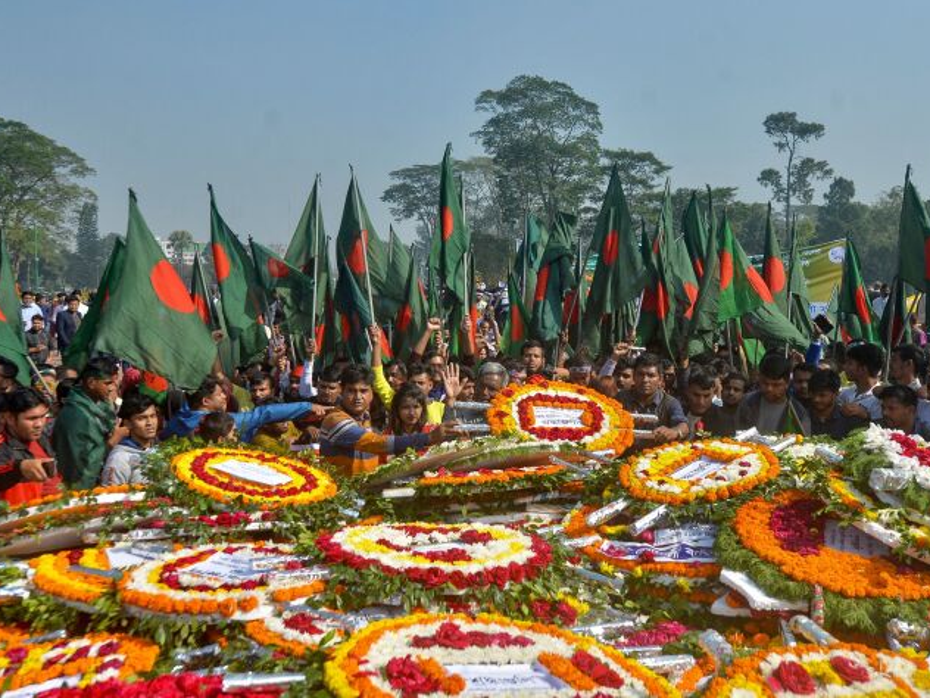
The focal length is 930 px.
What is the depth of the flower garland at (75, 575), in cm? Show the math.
Endpoints: (30, 580), (115, 580)
Real size ≈ 34.4 cm
Size in pixels = 115 - 30 = 85 px
Distance from the camera = focal length * real size / size in pixels = 930 * 34.4 / 85 = 376.4 cm
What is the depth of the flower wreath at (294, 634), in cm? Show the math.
Endpoints: (245, 626), (343, 632)
Real size ≈ 35.5 cm
Size in pixels = sqrt((343 - 245)^2 + (632 - 626)^2) = 98 px
Distance from the camera = focal length * real size / size in pixels = 930 * 35.5 / 98 = 336.9 cm
